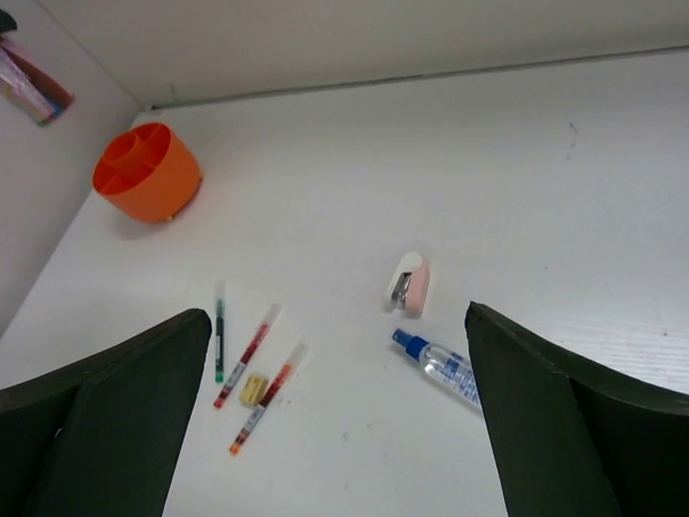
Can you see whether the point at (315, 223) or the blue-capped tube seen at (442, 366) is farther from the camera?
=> point at (315, 223)
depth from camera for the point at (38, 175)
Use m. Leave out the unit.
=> 0.815
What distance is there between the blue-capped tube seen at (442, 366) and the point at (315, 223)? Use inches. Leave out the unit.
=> 10.7
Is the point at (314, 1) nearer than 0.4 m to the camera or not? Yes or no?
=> No.
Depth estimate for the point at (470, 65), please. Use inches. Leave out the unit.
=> 27.3
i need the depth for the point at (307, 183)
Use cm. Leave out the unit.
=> 67.1
